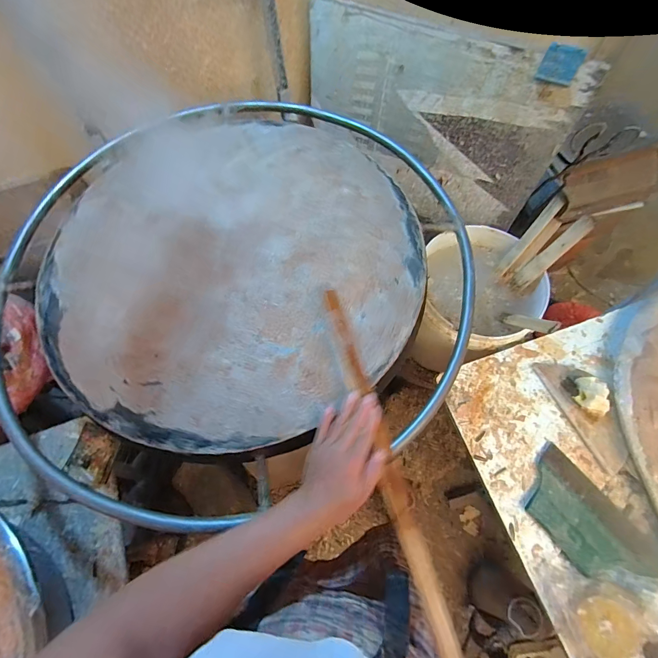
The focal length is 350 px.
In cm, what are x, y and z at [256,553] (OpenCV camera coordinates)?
(-7.4, 22.9, 35.6)

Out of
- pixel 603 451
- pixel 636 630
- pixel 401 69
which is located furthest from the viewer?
pixel 401 69

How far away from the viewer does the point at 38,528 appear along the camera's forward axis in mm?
631

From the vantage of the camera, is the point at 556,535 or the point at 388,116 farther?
the point at 388,116

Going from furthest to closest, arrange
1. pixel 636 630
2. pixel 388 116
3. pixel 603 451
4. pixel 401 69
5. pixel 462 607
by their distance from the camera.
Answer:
1. pixel 462 607
2. pixel 388 116
3. pixel 401 69
4. pixel 603 451
5. pixel 636 630

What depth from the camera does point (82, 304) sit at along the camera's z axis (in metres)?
0.561

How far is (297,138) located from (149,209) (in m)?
0.316

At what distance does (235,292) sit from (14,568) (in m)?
0.470

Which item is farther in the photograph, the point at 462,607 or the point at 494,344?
the point at 462,607

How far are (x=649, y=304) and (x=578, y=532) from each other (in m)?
0.482

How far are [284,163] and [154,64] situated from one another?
0.401 m

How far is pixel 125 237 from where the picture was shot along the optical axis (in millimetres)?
594

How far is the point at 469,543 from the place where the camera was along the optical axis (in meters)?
1.154

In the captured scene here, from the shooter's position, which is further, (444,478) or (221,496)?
(444,478)

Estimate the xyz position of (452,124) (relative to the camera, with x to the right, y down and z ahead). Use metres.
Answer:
(0.288, -0.476, 0.813)

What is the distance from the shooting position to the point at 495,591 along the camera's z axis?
0.986 meters

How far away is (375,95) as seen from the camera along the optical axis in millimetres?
839

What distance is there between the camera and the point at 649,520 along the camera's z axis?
58.1cm

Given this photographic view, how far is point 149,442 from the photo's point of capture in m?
0.478

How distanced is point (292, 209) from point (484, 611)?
120.2cm

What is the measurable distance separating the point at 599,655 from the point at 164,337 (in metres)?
0.756

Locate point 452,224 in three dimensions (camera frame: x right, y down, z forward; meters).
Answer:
(0.228, -0.193, 0.646)

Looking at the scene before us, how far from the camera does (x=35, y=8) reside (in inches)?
25.57
